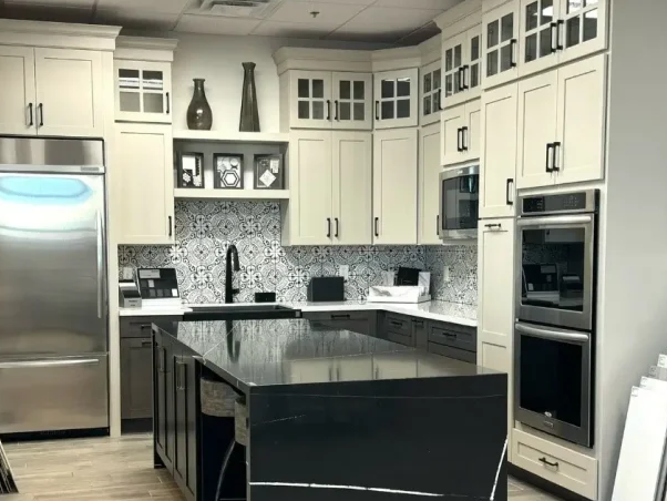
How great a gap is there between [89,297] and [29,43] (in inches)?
68.2

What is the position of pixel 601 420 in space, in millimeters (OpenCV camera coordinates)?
(1278, 814, 4406)

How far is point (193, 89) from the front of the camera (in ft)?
23.3

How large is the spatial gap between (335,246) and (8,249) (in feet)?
8.45

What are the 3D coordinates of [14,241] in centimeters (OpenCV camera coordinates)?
(-211, -6, 607)

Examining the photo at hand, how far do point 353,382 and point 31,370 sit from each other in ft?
12.0

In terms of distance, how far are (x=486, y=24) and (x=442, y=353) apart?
2.07 metres

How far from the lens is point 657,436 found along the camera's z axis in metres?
3.97

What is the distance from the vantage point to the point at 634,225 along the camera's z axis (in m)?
4.41

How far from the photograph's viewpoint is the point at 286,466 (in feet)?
9.98

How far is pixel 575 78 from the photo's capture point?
4.58 meters

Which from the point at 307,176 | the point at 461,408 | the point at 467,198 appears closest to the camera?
the point at 461,408

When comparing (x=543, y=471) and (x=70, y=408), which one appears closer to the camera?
(x=543, y=471)

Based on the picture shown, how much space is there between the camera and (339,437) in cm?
311

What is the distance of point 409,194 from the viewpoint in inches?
281

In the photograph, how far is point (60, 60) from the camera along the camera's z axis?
6.30 meters

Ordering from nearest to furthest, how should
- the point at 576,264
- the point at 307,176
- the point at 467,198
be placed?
the point at 576,264 < the point at 467,198 < the point at 307,176

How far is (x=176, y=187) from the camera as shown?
6905 millimetres

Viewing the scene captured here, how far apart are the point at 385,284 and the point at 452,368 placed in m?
4.15

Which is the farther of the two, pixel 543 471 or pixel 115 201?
pixel 115 201

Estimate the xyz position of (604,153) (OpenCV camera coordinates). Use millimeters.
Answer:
(1254, -445, 4370)

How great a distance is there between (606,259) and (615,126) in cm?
61

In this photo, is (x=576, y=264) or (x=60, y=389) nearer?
(x=576, y=264)
